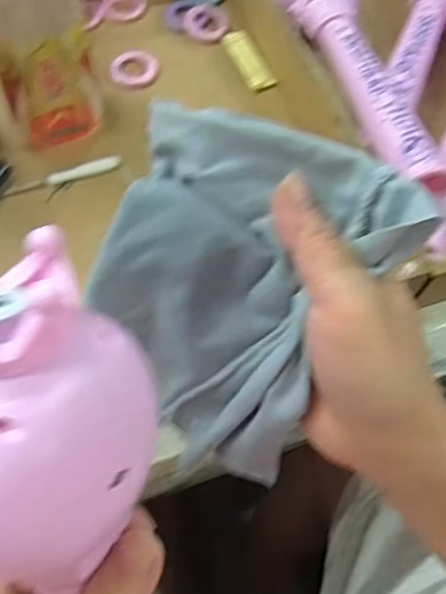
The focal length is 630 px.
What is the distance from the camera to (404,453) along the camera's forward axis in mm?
254

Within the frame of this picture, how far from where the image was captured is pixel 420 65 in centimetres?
48.4

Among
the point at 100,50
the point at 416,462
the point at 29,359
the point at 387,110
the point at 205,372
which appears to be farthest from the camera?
the point at 100,50

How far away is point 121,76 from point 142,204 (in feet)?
0.920

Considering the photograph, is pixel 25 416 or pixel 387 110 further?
pixel 387 110

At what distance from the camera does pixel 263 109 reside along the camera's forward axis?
512mm

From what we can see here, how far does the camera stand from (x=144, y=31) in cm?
53.0

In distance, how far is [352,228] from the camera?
0.252 meters

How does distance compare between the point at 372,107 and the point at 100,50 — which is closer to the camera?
the point at 372,107

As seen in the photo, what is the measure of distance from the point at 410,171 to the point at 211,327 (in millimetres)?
186

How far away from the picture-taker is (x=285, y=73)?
19.98 inches

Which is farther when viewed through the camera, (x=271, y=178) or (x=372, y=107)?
(x=372, y=107)

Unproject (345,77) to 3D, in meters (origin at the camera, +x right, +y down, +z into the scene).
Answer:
(0.089, -0.160, 0.452)

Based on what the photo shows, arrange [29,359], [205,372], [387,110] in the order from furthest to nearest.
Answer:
[387,110]
[205,372]
[29,359]

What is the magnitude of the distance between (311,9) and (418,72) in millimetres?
97

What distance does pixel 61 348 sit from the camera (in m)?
0.185

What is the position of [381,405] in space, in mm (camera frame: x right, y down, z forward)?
(59, 40, 241)

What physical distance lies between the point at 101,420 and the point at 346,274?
0.338 feet

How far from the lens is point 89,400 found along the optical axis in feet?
0.656

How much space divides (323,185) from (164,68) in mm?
310

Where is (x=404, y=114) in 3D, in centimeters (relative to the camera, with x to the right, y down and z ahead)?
(12.2, -12.2, 41.7)

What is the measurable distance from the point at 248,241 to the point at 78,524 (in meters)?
0.129

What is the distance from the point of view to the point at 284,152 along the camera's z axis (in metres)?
0.252
